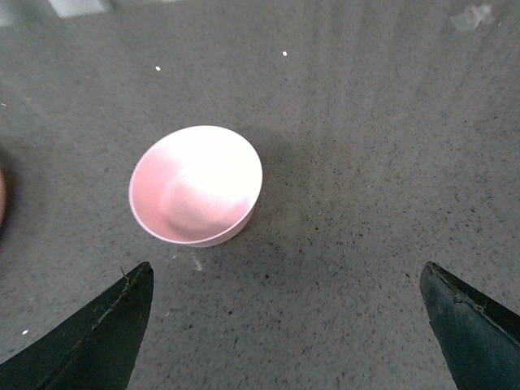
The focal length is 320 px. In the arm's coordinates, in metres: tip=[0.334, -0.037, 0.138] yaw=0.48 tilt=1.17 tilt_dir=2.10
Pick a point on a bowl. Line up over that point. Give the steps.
Bowl: pixel (196, 183)
Where the gripper would land: (294, 370)
Offset right in the picture ≈ -0.092 m
Offset up in the picture ≈ 0.171 m
Picture right, in the arm's axes = (cos(yaw), sin(yaw)) = (cos(0.48), sin(0.48)) = (0.887, 0.462)
Picture up, in the arm's axes = (-sin(yaw), cos(yaw)) = (-0.462, 0.887)
Move = offset right × picture right + offset up × picture up = -0.092 × (0.887, 0.462) + 0.171 × (-0.462, 0.887) = (-0.161, 0.109) m
Target = tip + move = (0.334, -0.037) + (-0.161, 0.109) = (0.173, 0.072) m
Distance to move = √((-0.161)² + 0.109²) = 0.194 m
Lined up already (within 0.02 m)? 0.194 ≥ 0.02, so no
